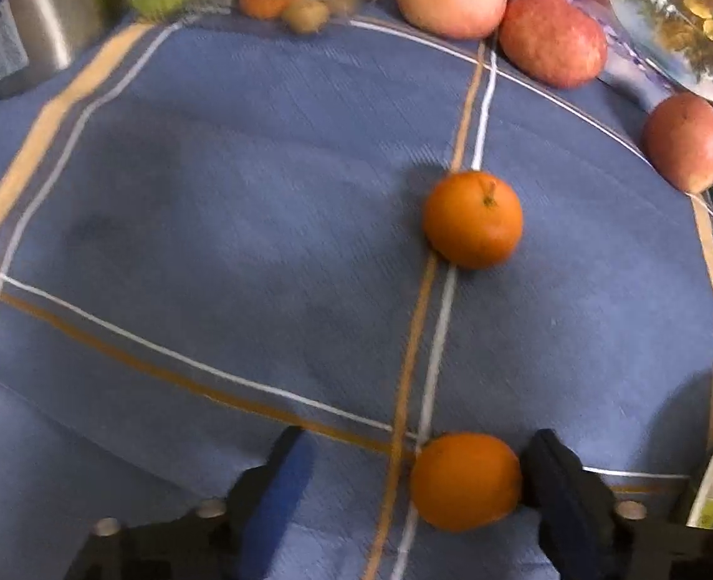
Prompt: Does the gap between the lens and the spot at pixel (478, 227) exceed 20 cm?
Response: no

Prompt: If I'm looking through this camera, how far away is the spot at pixel (663, 262)?
Response: 17.7 cm

Prompt: Estimate the true distance between the spot at pixel (663, 262) and the spot at pixel (228, 463).
Response: 24.9 cm

Prompt: Measured from the camera, is the spot at pixel (198, 486) farther than the spot at pixel (590, 192)?
Response: no

Prompt: Camera-to-spot at pixel (661, 52) range?
Response: 19.6 cm

Prompt: What depth would a depth sensor at the camera report for the spot at pixel (228, 463)?
Response: 11.3 cm

Prompt: Depth to the spot at pixel (351, 348), please.
Response: 13.4 cm

Prompt: How far apart are the spot at pixel (478, 227) and the spot at pixel (590, 192) in real space, point to point?
Response: 10.6 cm

